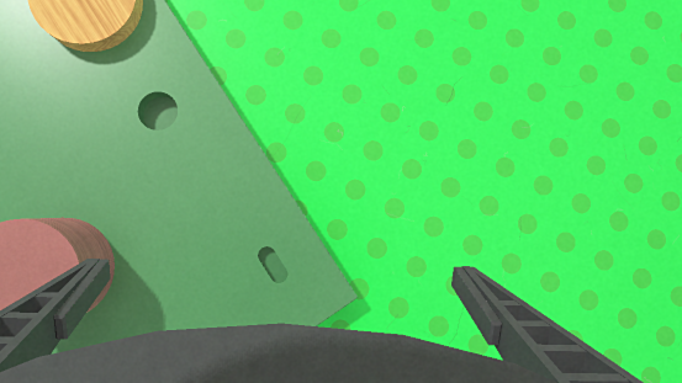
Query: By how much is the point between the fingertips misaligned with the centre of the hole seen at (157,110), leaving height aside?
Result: 8 cm
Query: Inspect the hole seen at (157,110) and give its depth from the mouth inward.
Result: 1 cm
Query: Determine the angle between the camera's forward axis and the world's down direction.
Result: 8°
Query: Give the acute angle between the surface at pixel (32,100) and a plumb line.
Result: 90°
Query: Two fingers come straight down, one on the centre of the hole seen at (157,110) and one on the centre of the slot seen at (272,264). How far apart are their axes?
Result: 8 cm
